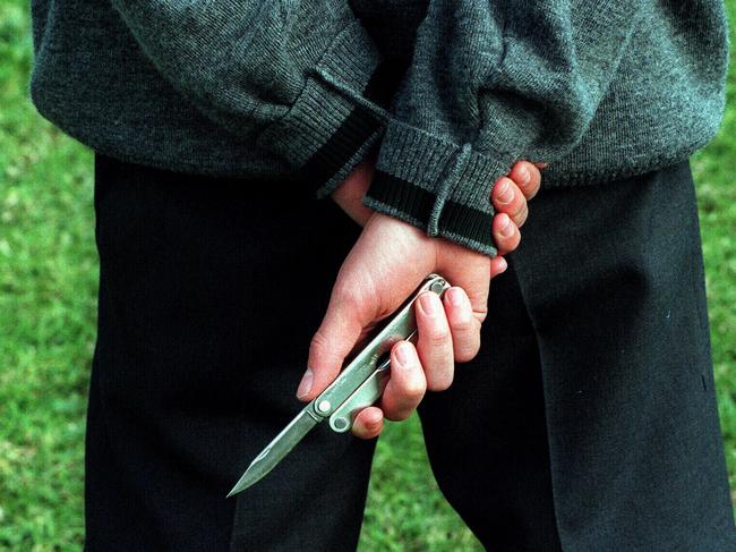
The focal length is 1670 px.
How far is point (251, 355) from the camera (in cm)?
100.2
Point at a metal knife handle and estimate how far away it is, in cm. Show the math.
Position in the image: (371, 361)
Edge pixels: (325, 417), (438, 276)
Apparent size = sqrt((438 - 325)^2 + (417 - 276)^2) = 181 px
Real size: about 10.0 cm
Depth = focal length * real size / apparent size = 1670 * 10.0 / 181 = 92.3 cm
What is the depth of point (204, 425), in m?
1.02
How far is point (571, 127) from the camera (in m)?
0.88
